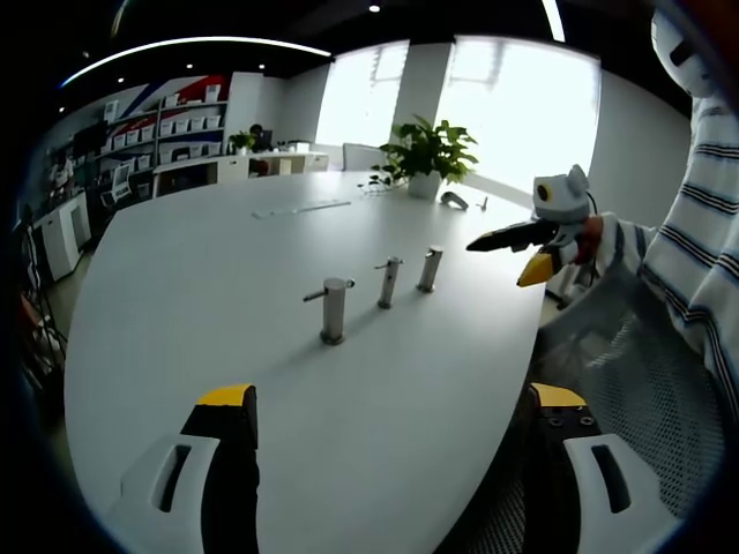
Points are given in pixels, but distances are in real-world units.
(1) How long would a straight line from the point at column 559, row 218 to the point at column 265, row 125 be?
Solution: Looks like 5.719 meters.
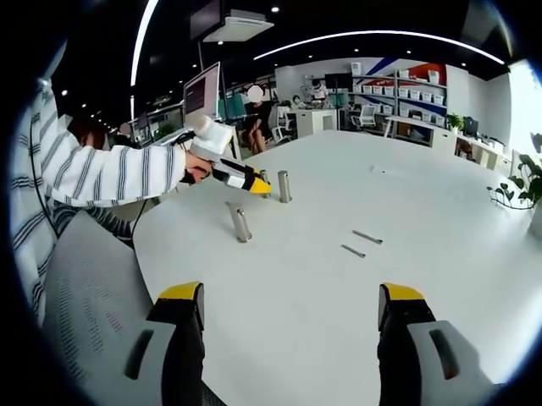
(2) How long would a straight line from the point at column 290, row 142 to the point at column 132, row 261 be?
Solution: Looks like 0.789 meters.
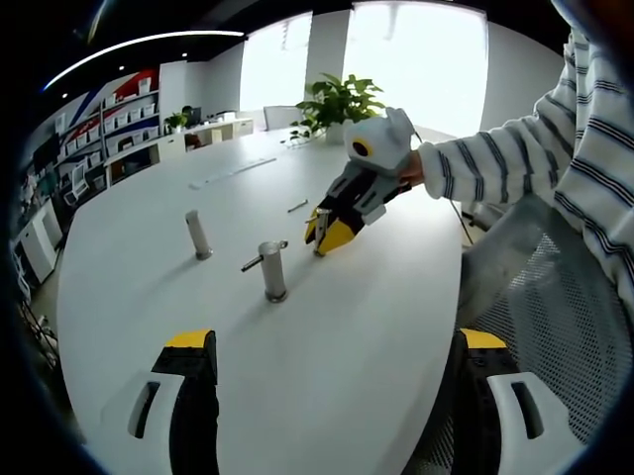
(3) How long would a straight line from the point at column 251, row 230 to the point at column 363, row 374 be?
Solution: Looks like 0.253 meters.
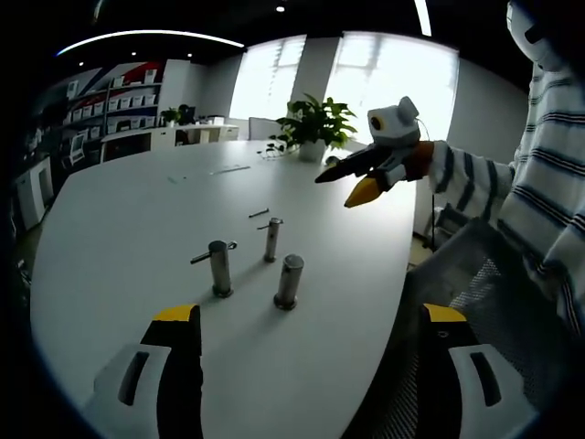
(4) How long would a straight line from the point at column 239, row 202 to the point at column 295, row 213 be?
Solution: Looks like 0.127 meters.
